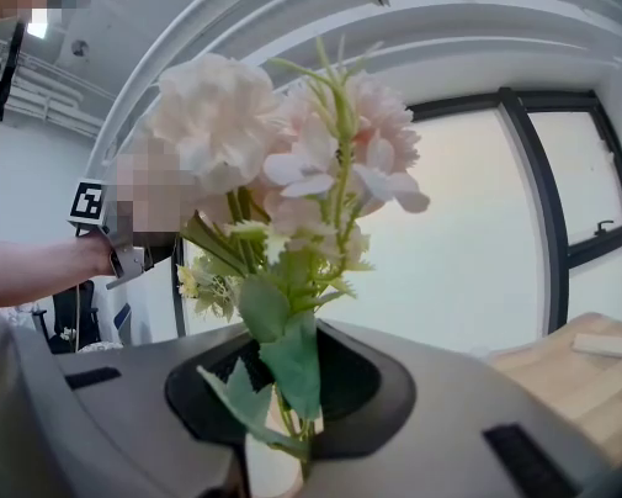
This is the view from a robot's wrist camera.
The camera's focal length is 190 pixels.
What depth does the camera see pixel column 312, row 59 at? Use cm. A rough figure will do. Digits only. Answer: 66
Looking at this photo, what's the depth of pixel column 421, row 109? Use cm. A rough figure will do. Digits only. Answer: 76
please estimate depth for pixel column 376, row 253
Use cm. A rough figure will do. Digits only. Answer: 94
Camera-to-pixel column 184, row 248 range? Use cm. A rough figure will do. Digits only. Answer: 153
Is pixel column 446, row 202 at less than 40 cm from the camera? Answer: no
